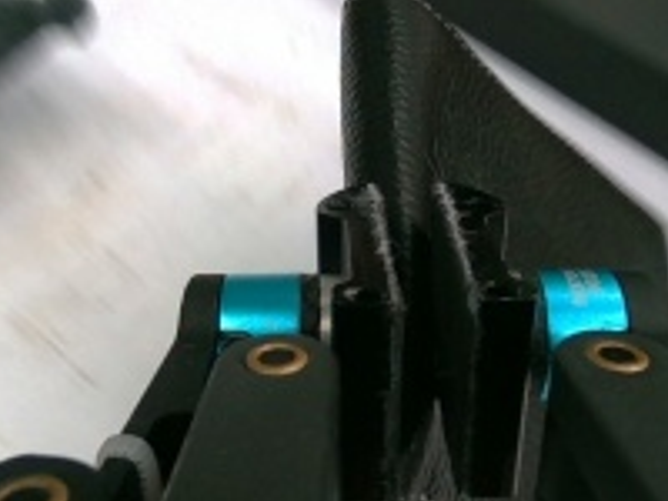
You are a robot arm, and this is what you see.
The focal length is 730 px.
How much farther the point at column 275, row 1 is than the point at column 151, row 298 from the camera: 75 millimeters.
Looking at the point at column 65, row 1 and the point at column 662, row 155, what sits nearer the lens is the point at column 65, row 1.
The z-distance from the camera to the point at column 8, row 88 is 230 millimeters.
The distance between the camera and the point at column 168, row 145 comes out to 221 millimeters.
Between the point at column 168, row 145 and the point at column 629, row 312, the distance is 163 millimeters.
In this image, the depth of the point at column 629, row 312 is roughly 87 millimeters.
